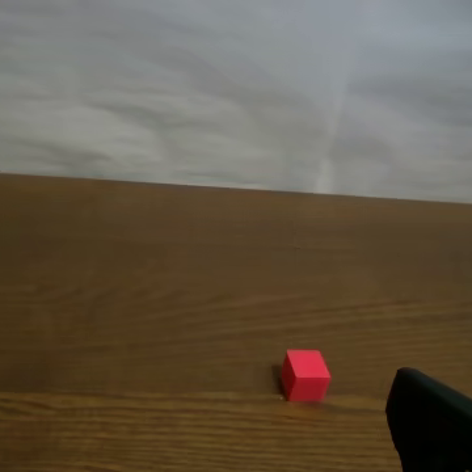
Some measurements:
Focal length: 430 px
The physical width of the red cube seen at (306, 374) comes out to 3cm.
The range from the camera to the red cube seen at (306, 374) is 30cm.
